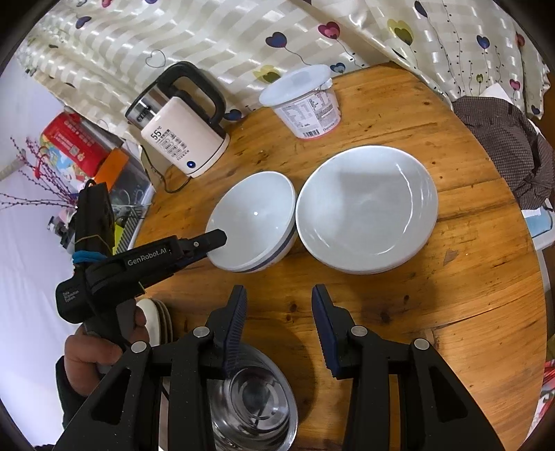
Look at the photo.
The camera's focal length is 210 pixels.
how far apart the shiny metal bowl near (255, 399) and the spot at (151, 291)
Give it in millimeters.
Estimated: 304 mm.
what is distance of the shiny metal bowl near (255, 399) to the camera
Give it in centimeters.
17.2 cm.
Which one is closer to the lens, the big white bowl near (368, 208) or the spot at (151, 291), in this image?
I'd say the big white bowl near (368, 208).
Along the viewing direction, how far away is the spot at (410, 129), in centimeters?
Somewhere near 21.9 cm.
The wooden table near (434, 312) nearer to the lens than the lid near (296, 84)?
Yes.
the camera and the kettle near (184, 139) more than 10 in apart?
Yes.
